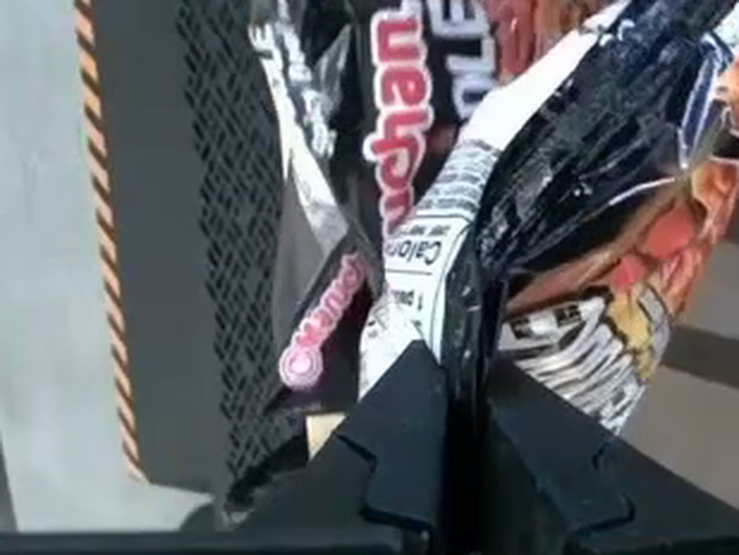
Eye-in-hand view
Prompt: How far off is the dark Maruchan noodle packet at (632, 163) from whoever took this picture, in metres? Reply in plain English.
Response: The dark Maruchan noodle packet at (632, 163) lies at roughly 0.110 metres from the camera.

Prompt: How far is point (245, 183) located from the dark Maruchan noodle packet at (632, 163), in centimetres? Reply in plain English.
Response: The vector from point (245, 183) to the dark Maruchan noodle packet at (632, 163) has a length of 52.6 centimetres.

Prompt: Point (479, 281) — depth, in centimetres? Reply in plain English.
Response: The camera is separated from point (479, 281) by 10.3 centimetres.

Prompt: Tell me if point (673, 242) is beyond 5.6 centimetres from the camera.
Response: yep

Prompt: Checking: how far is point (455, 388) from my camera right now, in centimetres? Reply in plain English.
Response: The range from the camera to point (455, 388) is 9.1 centimetres.

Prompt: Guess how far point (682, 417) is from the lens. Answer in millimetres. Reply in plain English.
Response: The camera sees point (682, 417) at a depth of 250 millimetres.

